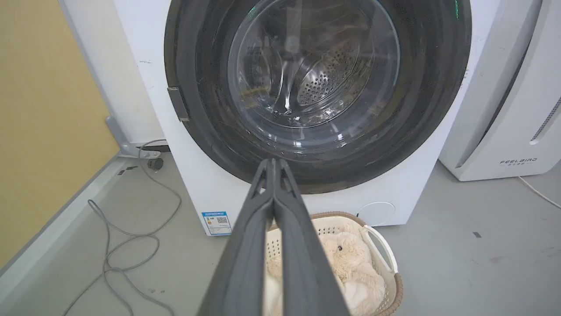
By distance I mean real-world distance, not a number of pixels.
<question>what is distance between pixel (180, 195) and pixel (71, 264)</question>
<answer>I get 387 mm.</answer>
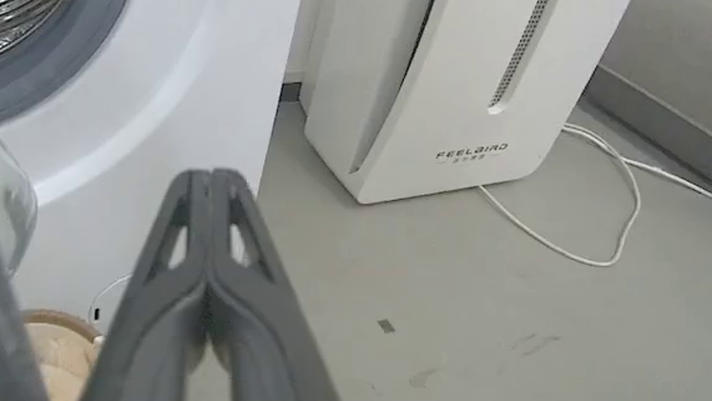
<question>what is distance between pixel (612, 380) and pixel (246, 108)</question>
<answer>I get 620 mm.</answer>
